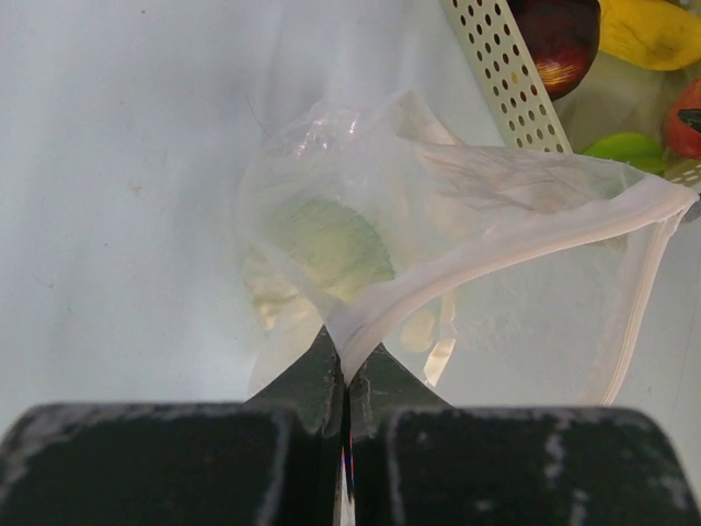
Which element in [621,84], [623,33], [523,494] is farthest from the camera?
[621,84]

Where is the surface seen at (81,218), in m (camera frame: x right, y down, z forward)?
(-0.196, -0.032, 0.343)

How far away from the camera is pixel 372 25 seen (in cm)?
37.5

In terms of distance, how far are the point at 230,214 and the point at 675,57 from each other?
38.1cm

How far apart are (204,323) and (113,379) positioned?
77 mm

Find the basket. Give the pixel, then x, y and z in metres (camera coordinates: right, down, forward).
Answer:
[501,66], at (0.109, -0.142, 0.339)

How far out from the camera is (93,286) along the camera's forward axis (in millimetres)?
345

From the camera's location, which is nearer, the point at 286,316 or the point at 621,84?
the point at 286,316

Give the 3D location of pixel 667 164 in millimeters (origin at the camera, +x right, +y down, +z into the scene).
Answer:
(279, -86, 409)

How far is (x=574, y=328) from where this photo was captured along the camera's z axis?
1.377 feet

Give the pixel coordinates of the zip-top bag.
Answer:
(457, 197)

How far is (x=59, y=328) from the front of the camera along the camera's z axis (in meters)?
0.342

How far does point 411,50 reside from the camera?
1.249 feet

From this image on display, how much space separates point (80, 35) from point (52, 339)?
22.0 centimetres

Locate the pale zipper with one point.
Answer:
[523,230]

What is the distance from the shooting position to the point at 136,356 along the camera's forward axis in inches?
13.87

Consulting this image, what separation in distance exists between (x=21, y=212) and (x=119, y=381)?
141 millimetres

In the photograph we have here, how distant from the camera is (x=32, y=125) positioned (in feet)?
1.099

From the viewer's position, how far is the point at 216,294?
361 mm

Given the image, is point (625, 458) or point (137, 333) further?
point (137, 333)
